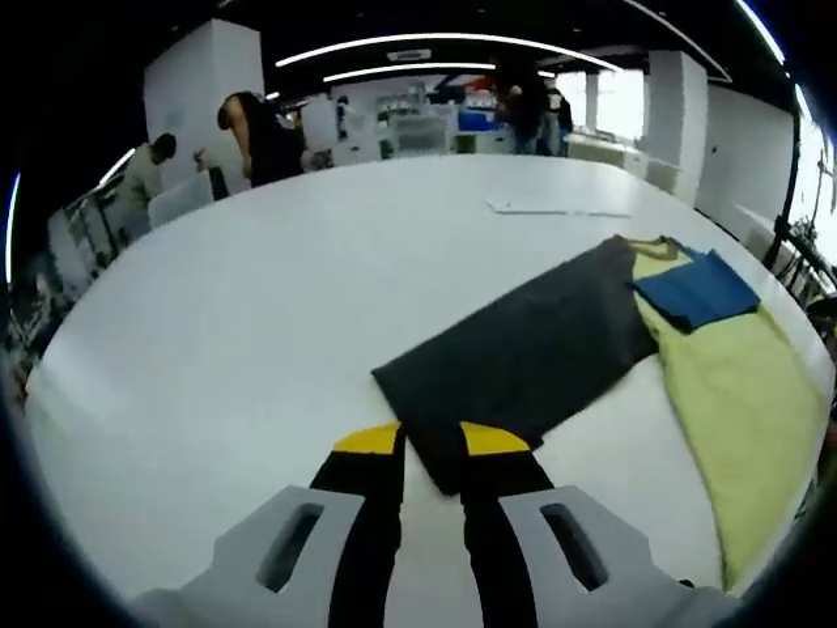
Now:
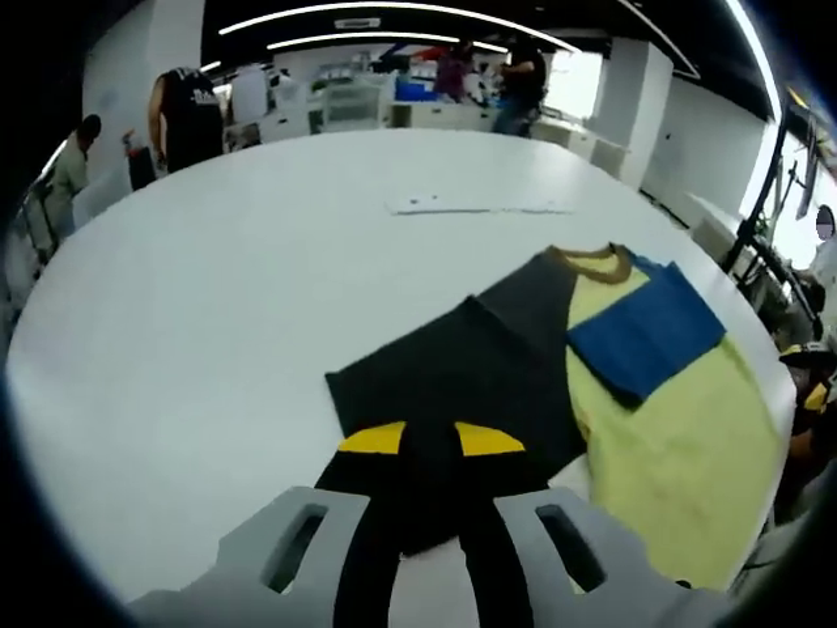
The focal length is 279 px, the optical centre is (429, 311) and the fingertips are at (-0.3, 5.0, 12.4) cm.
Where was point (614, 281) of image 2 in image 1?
[665, 258]
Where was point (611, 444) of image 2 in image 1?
[674, 350]
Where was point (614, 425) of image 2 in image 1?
[674, 340]
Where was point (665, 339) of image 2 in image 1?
[709, 296]
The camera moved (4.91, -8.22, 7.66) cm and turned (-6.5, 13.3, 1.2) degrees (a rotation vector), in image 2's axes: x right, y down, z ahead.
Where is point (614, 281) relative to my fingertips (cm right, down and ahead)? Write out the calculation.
Same point in image 1: (665, 258)
Lens distortion: too large to triangulate
Depth by eye ≈ 26.1 cm
Right of the camera ≈ 20.6 cm
Down from the camera ≈ -3.3 cm
From the fingertips = (right, down, depth) − fingertips = (20.6, -3.3, 26.1) − (-0.3, 5.0, 12.4) = (20.9, -8.3, 13.7) cm
Between the fingers? no
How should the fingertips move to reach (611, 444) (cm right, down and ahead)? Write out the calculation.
Same point in image 1: (674, 350)
Lens distortion: too large to triangulate
Depth by eye ≈ 14.7 cm
Right of the camera ≈ 12.7 cm
Down from the camera ≈ 9.3 cm
From the fingertips = (right, down, depth) − fingertips = (12.7, 9.3, 14.7) − (-0.3, 5.0, 12.4) = (13.0, 4.3, 2.3) cm
Between the fingers? no
